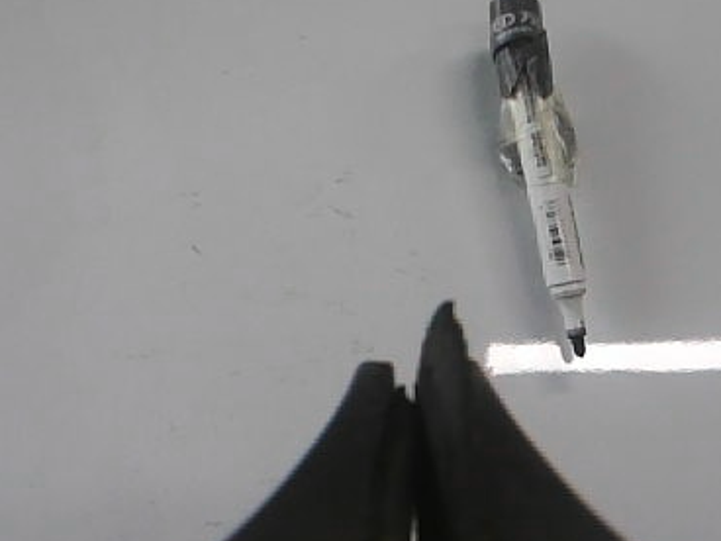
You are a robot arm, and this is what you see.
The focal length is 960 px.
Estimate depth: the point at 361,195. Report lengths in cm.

~36.8 cm

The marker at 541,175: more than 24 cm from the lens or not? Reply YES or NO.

YES

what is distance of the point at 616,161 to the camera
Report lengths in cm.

~36.5 cm

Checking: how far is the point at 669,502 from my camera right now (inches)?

~13.6 in

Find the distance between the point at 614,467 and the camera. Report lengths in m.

~0.347 m

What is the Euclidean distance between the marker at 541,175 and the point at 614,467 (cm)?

~10.8 cm

